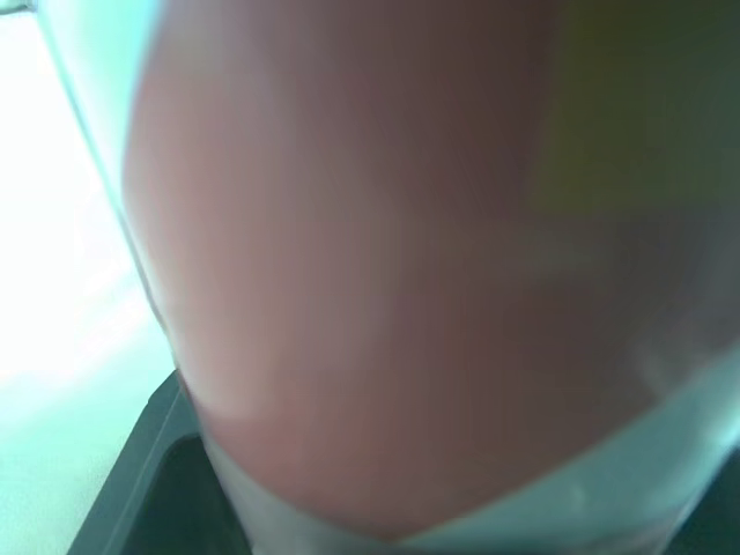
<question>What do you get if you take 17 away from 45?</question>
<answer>28</answer>
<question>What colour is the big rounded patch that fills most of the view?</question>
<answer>Pinkish brown</answer>
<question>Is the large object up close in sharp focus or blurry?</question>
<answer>The large object up close is blurry.</answer>
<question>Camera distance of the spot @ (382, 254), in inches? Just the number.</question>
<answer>3</answer>
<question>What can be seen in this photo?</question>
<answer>A large, blurry, shiny object with a pinkish-brown patch and a yellowish-green area, a pale bright surface, and dark parts near the bottom edge.</answer>
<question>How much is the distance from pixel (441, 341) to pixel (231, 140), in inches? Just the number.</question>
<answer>2</answer>
